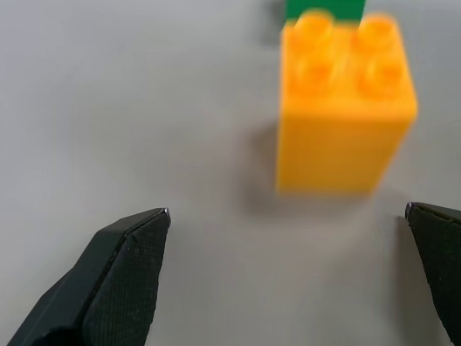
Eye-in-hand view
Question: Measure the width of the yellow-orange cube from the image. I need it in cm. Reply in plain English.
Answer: A gripper closing on the yellow-orange cube needs an opening of about 3.1 cm.

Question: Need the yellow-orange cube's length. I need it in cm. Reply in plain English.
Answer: The span of the yellow-orange cube along its longest direction is 4.7 cm.

